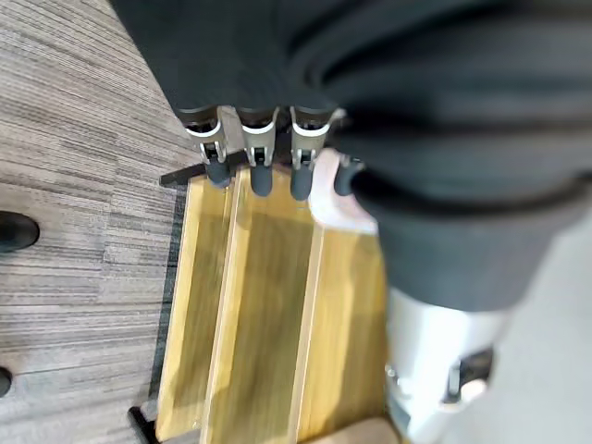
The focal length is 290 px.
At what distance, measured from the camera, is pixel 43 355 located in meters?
0.526

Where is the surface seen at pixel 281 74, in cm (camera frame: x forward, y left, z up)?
(6.2, 0.5, 3.6)

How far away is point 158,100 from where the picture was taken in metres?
0.623

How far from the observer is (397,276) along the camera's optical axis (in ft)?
0.278

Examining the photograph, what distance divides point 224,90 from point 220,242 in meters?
0.584

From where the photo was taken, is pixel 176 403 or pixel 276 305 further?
pixel 176 403

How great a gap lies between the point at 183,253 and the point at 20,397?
14.69 inches

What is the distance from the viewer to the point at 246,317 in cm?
48.6

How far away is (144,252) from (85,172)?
19.0cm

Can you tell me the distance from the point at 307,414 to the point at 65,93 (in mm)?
665

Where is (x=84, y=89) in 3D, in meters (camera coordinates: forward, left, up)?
(0.534, 0.409, 0.284)

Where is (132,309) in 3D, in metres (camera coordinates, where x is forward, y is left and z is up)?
(0.627, 0.371, -0.149)

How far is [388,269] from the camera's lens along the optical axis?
8.7 centimetres

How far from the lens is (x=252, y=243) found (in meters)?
0.483

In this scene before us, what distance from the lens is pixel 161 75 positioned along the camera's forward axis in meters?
0.072

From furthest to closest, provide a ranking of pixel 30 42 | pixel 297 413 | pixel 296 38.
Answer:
1. pixel 30 42
2. pixel 297 413
3. pixel 296 38

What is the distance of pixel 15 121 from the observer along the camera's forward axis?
1.554 ft

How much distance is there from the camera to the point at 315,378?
1.126 feet

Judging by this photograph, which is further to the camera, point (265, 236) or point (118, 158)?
point (118, 158)

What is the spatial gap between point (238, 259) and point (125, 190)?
1.057 ft

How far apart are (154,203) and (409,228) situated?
0.675 meters

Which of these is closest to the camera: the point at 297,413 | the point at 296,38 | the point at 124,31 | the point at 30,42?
the point at 296,38

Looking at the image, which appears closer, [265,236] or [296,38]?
[296,38]
